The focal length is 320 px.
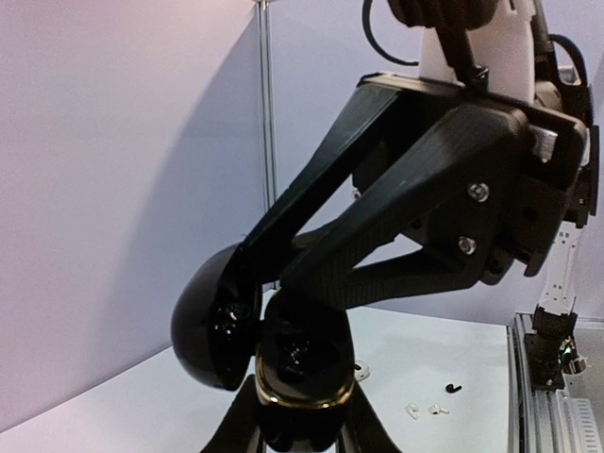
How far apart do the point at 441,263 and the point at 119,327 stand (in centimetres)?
65.6

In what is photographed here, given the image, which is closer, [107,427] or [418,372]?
[107,427]

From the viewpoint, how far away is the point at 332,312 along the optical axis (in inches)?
3.52

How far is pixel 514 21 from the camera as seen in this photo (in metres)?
0.079

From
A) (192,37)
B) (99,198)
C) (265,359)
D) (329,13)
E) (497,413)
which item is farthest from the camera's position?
(329,13)

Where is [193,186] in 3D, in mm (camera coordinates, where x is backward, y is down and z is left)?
(-737, -84, 251)

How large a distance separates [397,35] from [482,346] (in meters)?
0.783

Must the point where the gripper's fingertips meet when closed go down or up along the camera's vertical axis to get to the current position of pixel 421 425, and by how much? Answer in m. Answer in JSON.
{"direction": "down", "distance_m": 0.265}

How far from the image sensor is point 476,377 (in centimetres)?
49.4

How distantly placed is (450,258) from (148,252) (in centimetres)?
64.9

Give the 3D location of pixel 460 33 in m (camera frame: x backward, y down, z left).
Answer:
(-0.088, -0.064, -0.055)

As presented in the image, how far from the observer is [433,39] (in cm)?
10.7

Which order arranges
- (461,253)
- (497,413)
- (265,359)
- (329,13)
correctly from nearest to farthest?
1. (265,359)
2. (461,253)
3. (497,413)
4. (329,13)

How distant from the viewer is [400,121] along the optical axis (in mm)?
107

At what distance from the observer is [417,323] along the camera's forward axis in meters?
0.731

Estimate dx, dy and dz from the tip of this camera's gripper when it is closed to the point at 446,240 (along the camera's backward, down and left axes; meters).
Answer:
(-0.010, -0.046, -0.051)

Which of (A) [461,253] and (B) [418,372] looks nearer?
(A) [461,253]

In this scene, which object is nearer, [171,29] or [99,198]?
[99,198]

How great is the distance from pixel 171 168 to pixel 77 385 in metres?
0.507

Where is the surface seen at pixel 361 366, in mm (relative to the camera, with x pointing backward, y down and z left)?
(-562, 275, -119)

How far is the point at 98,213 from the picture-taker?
0.526 meters

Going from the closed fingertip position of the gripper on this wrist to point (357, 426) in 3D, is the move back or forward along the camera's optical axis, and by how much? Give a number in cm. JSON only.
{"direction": "back", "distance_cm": 2.8}

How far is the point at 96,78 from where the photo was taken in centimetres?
48.5

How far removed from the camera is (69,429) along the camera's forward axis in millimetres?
368

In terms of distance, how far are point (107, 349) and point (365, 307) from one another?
652mm

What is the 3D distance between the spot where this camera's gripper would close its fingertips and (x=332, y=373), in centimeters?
2.6

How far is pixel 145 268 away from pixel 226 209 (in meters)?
0.290
